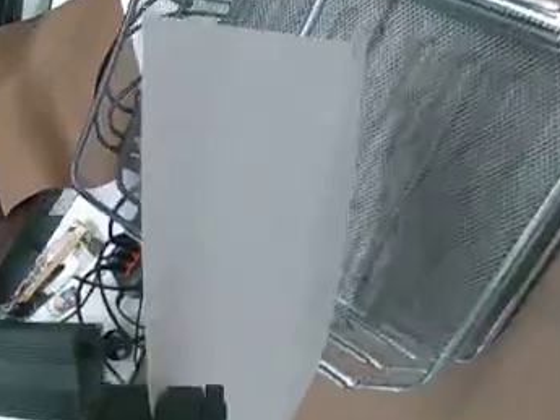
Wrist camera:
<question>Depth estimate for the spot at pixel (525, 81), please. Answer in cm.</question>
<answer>43 cm from the camera.</answer>
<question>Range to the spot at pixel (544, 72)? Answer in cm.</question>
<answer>That's 42 cm.</answer>
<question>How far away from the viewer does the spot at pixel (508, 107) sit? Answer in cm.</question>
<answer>Maybe 43 cm.</answer>
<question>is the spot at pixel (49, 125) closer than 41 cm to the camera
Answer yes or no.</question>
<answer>no</answer>
